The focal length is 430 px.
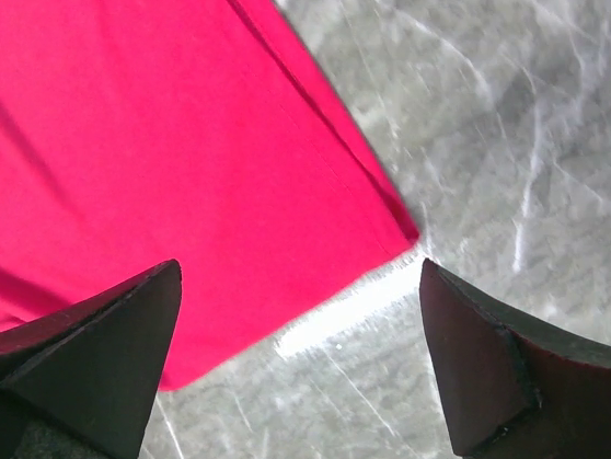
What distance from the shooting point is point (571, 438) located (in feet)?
0.202

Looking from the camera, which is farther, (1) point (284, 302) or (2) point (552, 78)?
(1) point (284, 302)

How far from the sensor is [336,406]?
28.1 centimetres

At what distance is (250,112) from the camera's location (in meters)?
0.240

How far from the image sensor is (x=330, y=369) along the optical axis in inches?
10.79

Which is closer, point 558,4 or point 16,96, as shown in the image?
point 558,4

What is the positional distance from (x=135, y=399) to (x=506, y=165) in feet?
0.597

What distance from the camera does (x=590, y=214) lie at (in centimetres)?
19.5

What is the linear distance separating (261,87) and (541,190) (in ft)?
0.497

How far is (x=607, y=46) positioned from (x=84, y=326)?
215 millimetres

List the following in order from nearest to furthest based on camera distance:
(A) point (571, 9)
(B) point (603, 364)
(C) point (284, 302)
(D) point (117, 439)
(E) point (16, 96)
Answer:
1. (B) point (603, 364)
2. (D) point (117, 439)
3. (A) point (571, 9)
4. (C) point (284, 302)
5. (E) point (16, 96)

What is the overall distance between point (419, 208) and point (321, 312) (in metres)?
0.089

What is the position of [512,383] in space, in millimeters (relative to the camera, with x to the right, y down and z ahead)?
(38, 28, 78)

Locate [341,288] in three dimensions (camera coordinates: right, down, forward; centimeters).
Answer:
(2.1, 3.5, 25.3)

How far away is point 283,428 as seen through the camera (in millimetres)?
303

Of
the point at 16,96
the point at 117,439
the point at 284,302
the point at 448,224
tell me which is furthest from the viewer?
the point at 16,96

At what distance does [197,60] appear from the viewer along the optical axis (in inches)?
9.54

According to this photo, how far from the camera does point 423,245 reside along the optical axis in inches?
8.99

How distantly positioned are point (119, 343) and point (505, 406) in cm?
8.6

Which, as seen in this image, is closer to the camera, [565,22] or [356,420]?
[565,22]

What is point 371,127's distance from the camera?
0.220m

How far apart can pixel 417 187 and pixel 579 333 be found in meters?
0.109

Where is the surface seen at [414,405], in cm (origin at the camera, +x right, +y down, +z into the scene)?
(6.6, 10.6, 25.9)
